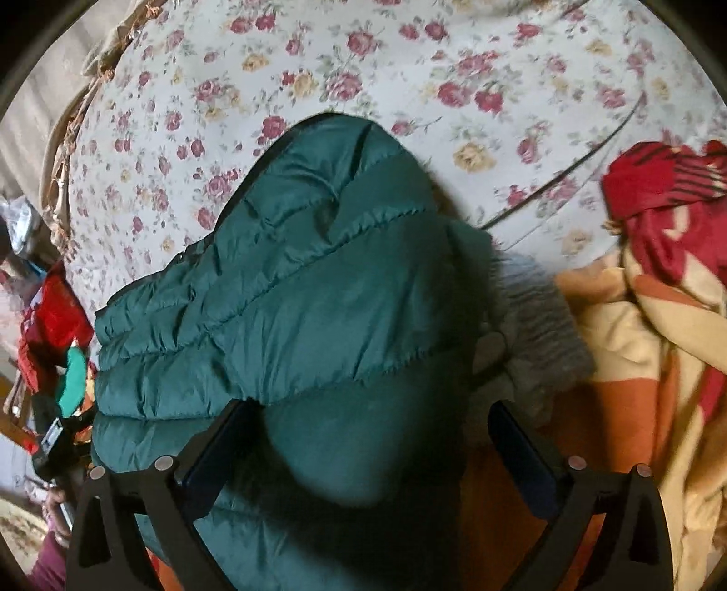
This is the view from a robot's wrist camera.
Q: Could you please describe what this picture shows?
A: A gripper with two dark jaws is close to a quilted green item, with other fabrics in red, orange, cream and grey nearby and a floral-patterned cloth behind them.
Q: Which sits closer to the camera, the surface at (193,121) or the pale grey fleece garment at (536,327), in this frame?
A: the pale grey fleece garment at (536,327)
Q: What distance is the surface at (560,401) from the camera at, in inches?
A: 5.3 inches
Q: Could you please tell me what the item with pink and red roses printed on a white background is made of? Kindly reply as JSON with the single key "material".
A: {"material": "fabric"}
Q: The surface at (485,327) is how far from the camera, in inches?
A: 5.4 inches
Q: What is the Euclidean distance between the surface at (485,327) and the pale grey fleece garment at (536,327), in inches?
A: 1.1 inches
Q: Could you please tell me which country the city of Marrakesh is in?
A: Marrakesh is in Morocco.
